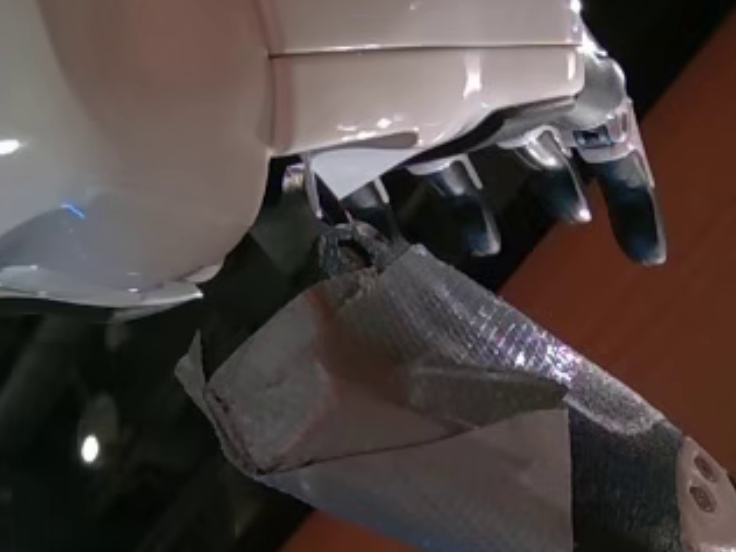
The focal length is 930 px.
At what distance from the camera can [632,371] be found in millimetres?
646

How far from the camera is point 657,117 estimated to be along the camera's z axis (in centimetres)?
69.7

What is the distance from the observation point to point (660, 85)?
700 millimetres

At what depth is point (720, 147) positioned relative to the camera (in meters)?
0.649

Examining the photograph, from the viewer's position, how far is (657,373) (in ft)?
2.069
